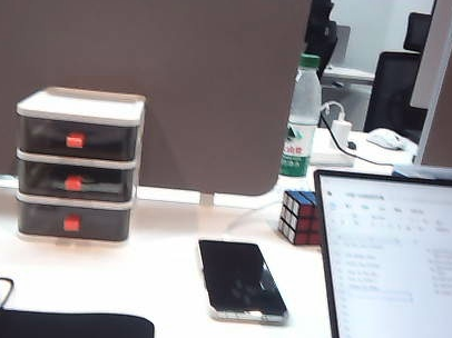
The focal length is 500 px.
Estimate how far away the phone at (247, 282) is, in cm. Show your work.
Physical size ≈ 7.4 cm
Endpoints: (204, 282), (275, 282)
Size in the image = 275 - 204 = 71 px
Distance from the camera = focal length × physical size / size in the image = 500 × 7.4 / 71 = 52.1 cm
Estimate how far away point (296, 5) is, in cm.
64.2
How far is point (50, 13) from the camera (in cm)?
65.7
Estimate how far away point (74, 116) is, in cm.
54.5
